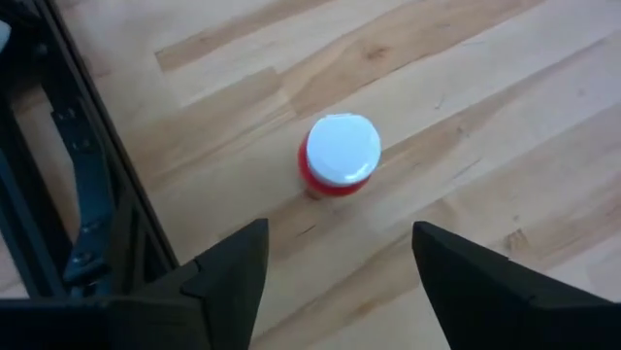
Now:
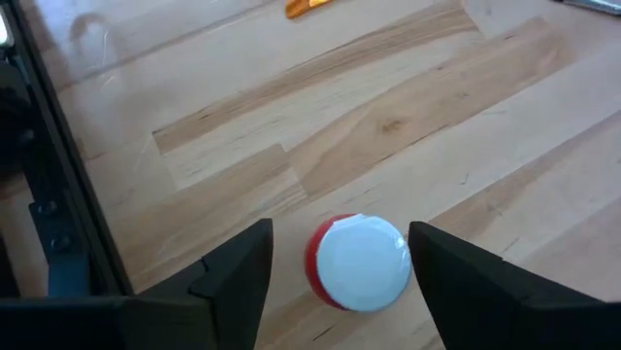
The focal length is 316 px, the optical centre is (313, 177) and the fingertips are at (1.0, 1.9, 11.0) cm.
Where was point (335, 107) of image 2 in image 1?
[324, 34]
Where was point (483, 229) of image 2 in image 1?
[452, 149]
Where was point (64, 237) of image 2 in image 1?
[84, 141]
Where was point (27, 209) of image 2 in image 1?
[50, 117]
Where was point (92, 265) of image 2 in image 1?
[111, 167]
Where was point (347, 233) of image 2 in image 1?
[334, 123]
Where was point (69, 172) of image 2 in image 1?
[82, 85]
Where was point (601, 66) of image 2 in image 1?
out of view
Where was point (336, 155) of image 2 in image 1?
[323, 78]
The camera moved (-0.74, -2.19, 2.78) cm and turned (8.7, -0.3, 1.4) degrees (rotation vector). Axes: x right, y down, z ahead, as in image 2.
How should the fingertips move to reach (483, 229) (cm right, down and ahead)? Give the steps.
In image 1: (452, 149)
Lens distortion: small
Corrected for the turn = (452, 149) rotated by (-8.7, 0.3, -1.4) degrees = (453, 194)
Shift in y = 194 − 229 = -35 px
Pixels from centre = 194 − 177 = 17 px
Depth = (focal length × move down − pixels from centre × move ahead) ÷ shift = (316 × (-2.19) − 17 × 2.78) ÷ (-35) = (-692.04 − 47.26) ÷ (-35) = -739.3 ÷ (-35) = 21.1 cm
Right of the camera ≈ 11.5 cm
Down from the camera ≈ 3.5 cm
Offset = (right, down, depth) − fingertips = (11.5, 3.5, 21.1) − (1.0, 1.9, 11.0) = (10.5, 1.6, 10.1) cm
Between the fingers? no
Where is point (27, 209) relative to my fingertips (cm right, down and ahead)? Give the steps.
In image 1: (50, 117)
Lens distortion: small
Corrected for the turn = (50, 117) rotated by (-8.7, 0.3, -1.4) degrees = (56, 172)
Shift in y = 172 − 209 = -37 px
Pixels from centre = 172 − 177 = -5 px
Depth = (focal length × move down − pixels from centre × move ahead) ÷ shift = (316 × (-2.19) − (-5) × 2.78) ÷ (-37) = (-692.04 − (-13.9)) ÷ (-37) = -678.14 ÷ (-37) = 18.3 cm
Right of the camera ≈ -16.8 cm
Down from the camera ≈ 1.9 cm
Offset = (right, down, depth) − fingertips = (-16.8, 1.9, 18.3) − (1.0, 1.9, 11.0) = (-17.8, 0.0, 7.3) cm
Between the fingers? no
